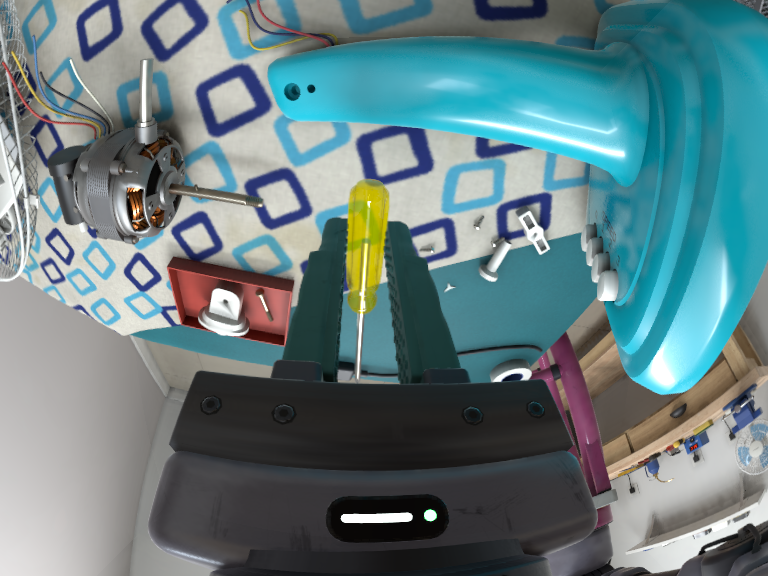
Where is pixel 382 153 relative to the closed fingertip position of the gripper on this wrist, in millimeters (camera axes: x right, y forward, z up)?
(8, 68, 76)

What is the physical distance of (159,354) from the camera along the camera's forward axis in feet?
5.730

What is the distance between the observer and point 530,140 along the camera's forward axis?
0.144 metres

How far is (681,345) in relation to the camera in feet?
0.385

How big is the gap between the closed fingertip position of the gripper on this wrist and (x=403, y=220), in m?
0.121

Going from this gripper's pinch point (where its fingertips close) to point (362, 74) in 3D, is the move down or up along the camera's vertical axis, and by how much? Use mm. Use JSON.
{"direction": "up", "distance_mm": 83}

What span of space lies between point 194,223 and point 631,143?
342 mm

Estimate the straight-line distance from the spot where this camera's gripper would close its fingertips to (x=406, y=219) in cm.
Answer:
12.1

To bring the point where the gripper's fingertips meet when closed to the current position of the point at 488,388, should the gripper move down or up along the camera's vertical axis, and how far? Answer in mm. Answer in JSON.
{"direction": "down", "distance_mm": 50}

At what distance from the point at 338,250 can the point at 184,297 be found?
0.988ft

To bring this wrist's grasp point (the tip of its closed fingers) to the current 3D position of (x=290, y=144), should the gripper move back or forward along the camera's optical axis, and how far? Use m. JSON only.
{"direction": "forward", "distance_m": 0.058}

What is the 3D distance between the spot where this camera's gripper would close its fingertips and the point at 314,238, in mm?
136

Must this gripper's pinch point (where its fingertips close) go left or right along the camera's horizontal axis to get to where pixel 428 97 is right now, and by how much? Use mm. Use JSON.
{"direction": "right", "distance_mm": 32}

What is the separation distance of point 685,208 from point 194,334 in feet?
1.659

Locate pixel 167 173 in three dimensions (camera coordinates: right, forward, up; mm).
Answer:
(-159, 187, 84)

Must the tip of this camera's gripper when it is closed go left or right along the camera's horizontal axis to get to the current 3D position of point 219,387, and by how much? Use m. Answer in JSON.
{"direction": "left", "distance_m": 0.024}

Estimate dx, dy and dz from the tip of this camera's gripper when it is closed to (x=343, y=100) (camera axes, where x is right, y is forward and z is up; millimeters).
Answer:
(-13, -11, 75)

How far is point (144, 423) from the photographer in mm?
1626

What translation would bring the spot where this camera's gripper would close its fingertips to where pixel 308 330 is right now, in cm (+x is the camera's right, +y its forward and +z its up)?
(-1.2, -7.7, -4.0)

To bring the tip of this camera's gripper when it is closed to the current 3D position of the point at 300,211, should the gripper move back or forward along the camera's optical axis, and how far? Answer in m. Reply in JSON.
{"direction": "forward", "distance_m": 0.102}
